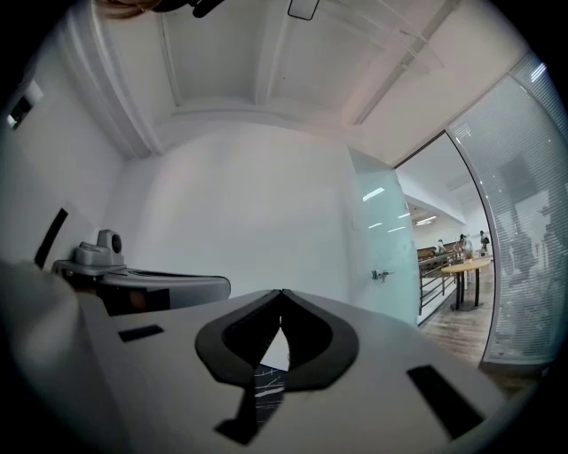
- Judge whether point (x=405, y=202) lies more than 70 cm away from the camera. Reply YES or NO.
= YES
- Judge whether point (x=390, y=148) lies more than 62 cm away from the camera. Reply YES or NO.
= YES
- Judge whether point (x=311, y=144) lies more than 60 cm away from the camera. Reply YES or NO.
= YES
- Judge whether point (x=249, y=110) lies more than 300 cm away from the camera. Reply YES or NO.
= NO
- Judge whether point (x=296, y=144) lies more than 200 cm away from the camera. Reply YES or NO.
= NO
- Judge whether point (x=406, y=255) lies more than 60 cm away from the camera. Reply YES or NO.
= YES
